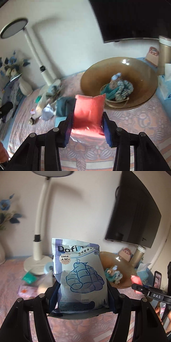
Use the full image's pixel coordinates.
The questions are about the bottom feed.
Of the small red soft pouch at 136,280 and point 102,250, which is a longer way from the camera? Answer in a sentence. In this photo, of the small red soft pouch at 136,280 and point 102,250, the more distant one is point 102,250.
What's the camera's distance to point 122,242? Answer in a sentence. The range from the camera to point 122,242 is 515 mm.
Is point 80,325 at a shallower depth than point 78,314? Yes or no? no
